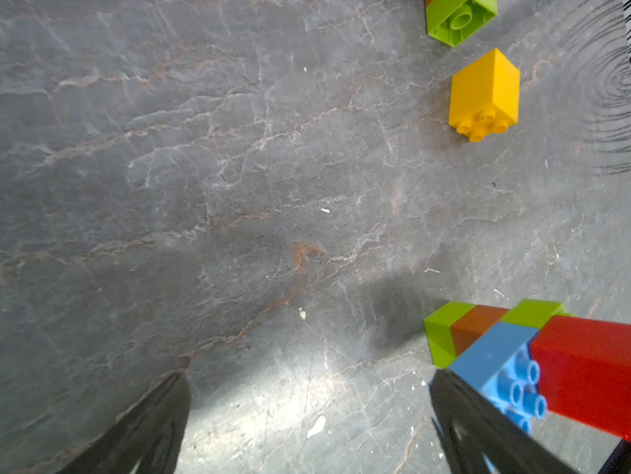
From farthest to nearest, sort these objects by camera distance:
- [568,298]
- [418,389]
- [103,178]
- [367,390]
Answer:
1. [568,298]
2. [418,389]
3. [367,390]
4. [103,178]

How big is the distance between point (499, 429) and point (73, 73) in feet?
0.558

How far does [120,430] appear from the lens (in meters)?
0.067

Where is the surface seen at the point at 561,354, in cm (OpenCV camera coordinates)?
(10.7, 4.7, 11.8)

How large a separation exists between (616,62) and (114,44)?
644mm

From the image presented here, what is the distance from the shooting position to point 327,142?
0.489ft

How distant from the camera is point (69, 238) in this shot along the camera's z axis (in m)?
0.092

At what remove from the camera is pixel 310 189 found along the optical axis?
14.2 centimetres

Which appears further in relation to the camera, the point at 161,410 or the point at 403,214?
the point at 403,214

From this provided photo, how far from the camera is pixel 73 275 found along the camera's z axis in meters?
0.092

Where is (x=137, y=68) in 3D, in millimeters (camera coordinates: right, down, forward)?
(-72, -63, 105)

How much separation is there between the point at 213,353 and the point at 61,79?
0.370 ft

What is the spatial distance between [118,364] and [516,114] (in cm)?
26.6

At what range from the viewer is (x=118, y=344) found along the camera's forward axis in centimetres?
9.7

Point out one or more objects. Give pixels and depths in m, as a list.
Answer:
- yellow square studded brick [485, 92]: 0.182 m

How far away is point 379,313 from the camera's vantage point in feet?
0.527

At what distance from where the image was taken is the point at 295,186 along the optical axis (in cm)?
13.8

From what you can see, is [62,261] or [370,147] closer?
[62,261]
